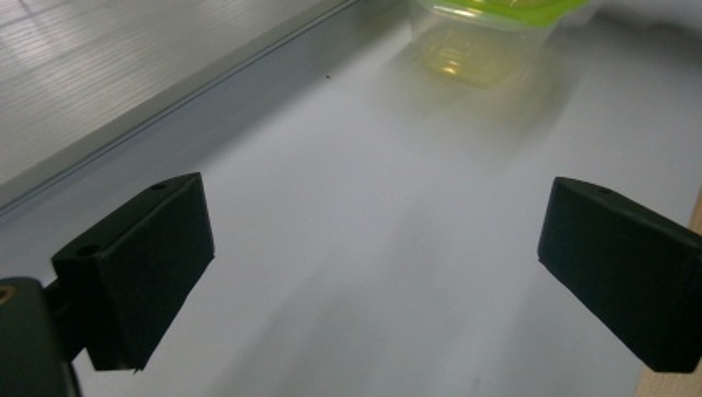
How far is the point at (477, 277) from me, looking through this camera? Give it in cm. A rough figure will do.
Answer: About 15 cm
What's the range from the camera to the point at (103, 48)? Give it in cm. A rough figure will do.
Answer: About 20 cm
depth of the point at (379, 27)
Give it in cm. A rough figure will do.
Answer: About 25 cm
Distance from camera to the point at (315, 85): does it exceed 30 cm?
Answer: No
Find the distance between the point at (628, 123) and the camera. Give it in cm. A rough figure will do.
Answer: About 21 cm
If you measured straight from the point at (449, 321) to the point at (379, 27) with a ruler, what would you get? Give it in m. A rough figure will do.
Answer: About 0.21 m
